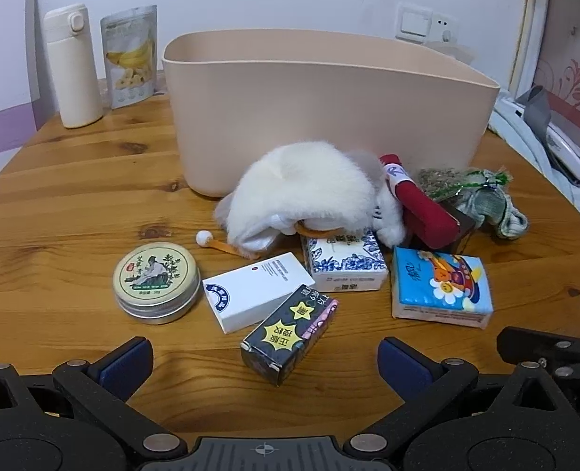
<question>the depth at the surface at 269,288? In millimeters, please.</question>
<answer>201 millimeters</answer>
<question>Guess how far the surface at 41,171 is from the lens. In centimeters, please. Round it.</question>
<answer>33 centimeters</answer>
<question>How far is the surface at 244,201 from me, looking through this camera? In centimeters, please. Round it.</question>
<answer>22 centimeters</answer>
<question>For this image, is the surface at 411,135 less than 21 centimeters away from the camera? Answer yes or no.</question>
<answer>No</answer>
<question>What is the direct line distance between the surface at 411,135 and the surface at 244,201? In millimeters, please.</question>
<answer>148 millimeters</answer>
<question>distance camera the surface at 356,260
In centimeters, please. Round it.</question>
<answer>21 centimeters</answer>
